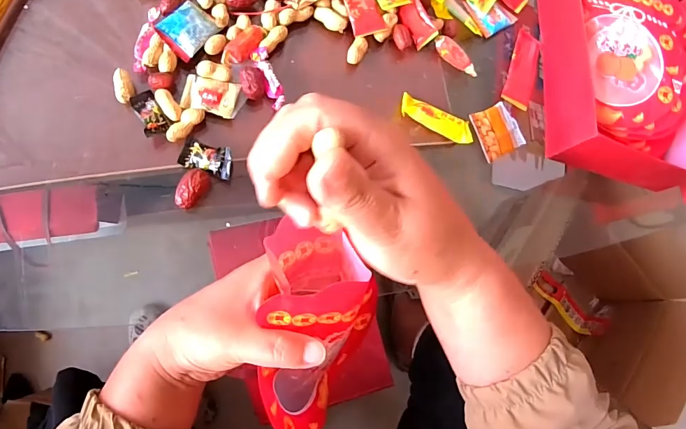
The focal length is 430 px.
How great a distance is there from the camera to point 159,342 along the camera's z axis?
9.98 inches

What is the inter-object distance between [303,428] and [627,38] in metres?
0.513

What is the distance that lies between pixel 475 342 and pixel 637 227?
59.3 centimetres

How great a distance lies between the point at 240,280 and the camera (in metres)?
0.269

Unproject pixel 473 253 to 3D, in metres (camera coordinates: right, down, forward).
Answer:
(0.069, 0.021, 0.222)

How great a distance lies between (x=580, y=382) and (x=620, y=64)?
356mm

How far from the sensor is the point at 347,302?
0.795 feet

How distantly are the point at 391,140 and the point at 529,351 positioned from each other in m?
0.164

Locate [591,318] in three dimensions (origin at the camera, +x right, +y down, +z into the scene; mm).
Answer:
(610, 268, 921)

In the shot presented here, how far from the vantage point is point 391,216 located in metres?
0.192

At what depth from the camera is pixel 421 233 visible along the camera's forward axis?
0.200 metres

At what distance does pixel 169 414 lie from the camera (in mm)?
258

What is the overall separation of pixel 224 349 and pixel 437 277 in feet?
0.420

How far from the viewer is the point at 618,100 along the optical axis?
400mm

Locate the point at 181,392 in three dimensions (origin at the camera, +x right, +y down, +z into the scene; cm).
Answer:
(-11.2, 12.2, 26.4)

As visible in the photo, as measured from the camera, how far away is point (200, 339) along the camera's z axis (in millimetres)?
243

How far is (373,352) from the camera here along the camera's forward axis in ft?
1.865
